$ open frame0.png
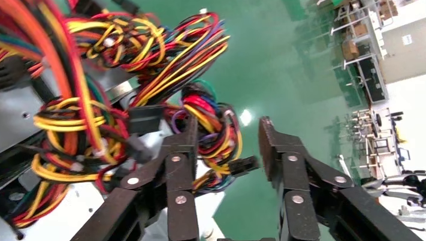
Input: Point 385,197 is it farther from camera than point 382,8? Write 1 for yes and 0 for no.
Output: 0
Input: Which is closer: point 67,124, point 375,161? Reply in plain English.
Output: Between point 67,124 and point 375,161, the one that comes first in depth is point 67,124.
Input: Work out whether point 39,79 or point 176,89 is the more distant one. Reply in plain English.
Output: When point 39,79 and point 176,89 are compared by camera distance, the farther is point 176,89.
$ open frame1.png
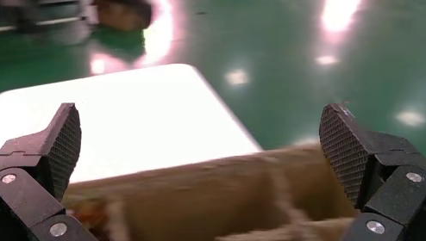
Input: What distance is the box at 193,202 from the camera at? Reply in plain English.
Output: The depth of the box at 193,202 is 0.43 meters.
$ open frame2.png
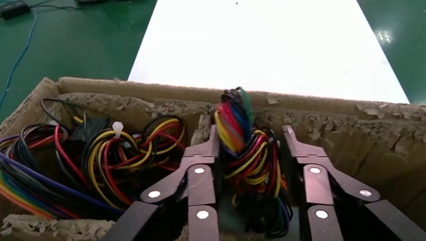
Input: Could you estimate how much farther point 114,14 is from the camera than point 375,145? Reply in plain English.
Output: The distance from the camera to point 114,14 minus the distance to point 375,145 comes out to 2.03 meters.
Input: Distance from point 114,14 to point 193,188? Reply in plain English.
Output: The Euclidean distance from point 193,188 to point 114,14 measures 2.38 meters.
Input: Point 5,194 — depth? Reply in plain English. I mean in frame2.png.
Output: The distance between the camera and point 5,194 comes out to 0.14 meters.
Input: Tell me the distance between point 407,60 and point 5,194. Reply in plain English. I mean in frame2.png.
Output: Between point 407,60 and point 5,194, the distance is 1.87 meters.
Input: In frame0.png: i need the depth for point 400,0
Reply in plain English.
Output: Measured from the camera, point 400,0 is 4.18 meters away.
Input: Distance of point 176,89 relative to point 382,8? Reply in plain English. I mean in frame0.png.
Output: As the crow flies, point 382,8 to point 176,89 is 5.08 meters.
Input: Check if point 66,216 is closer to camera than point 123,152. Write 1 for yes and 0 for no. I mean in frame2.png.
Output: 1
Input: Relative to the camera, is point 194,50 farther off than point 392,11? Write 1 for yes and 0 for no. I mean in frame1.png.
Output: 0
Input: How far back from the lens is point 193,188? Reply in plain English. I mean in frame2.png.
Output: The camera is separated from point 193,188 by 0.10 meters.
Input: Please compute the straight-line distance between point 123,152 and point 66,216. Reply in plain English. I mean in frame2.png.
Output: Going straight from point 123,152 to point 66,216 covers 0.05 meters.
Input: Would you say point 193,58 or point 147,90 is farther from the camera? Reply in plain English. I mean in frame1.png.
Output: Of the pair point 193,58 and point 147,90, the one farther out is point 193,58.
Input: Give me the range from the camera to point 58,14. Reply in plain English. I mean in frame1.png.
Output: Point 58,14 lies at roughly 3.02 meters from the camera.
